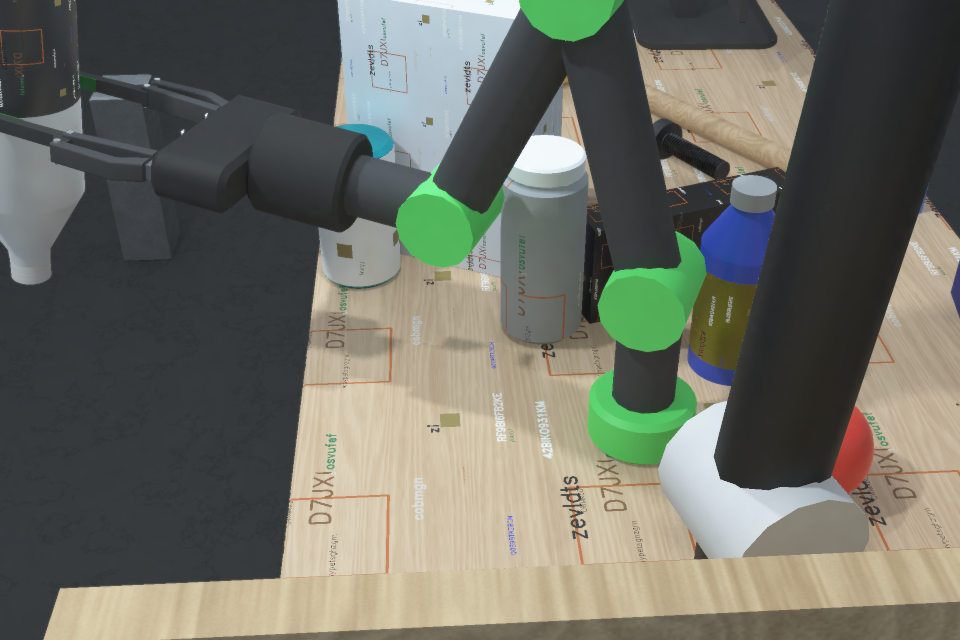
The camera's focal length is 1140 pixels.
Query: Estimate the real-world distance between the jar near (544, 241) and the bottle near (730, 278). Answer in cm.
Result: 13.4 cm.
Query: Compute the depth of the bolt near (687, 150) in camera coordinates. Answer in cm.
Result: 109.8 cm.
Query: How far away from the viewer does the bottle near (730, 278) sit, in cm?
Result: 78.7 cm.
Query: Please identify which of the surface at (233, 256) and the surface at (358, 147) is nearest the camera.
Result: The surface at (358, 147).
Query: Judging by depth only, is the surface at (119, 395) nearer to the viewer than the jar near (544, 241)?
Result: No.
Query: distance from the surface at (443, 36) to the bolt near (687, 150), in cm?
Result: 33.3 cm.
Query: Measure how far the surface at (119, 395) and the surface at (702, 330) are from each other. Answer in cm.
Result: 133.7 cm.
